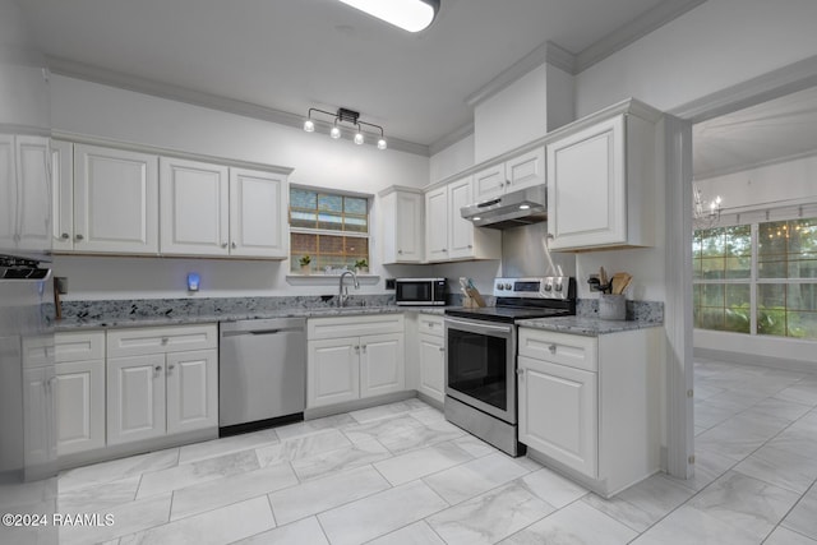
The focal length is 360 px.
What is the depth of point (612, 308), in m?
2.238
